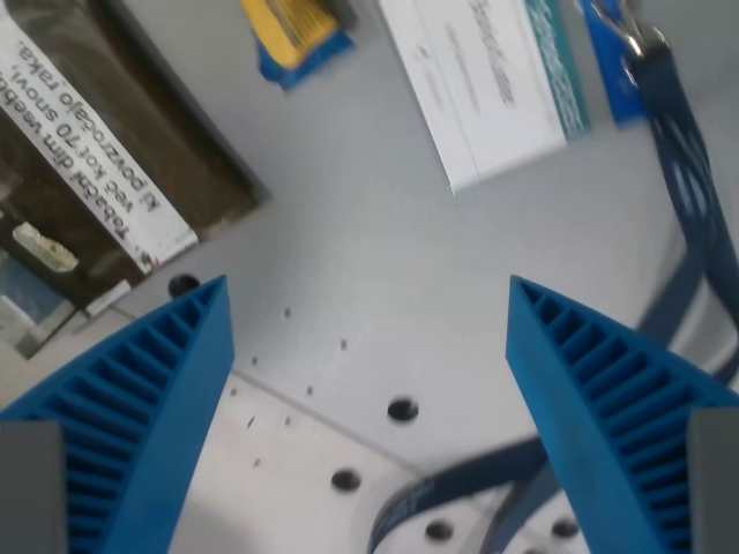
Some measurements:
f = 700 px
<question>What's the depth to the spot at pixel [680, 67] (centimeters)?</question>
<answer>Approx. 32.0 centimeters.</answer>
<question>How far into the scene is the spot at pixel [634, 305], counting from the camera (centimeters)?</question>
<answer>Approx. 37.4 centimeters.</answer>
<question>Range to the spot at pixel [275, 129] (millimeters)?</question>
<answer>Approx. 336 millimeters.</answer>
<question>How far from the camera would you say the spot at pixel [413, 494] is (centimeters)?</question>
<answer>Approx. 41.7 centimeters.</answer>
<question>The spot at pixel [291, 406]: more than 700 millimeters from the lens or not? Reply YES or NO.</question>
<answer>NO.</answer>
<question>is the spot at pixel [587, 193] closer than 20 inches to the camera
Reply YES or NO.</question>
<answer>YES.</answer>
